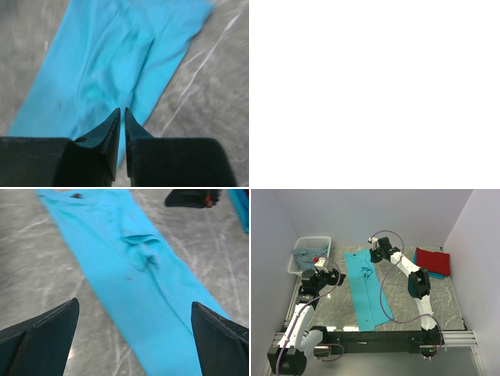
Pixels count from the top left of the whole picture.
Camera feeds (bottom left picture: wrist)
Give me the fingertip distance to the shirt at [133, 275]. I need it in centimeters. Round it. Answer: 27 centimeters
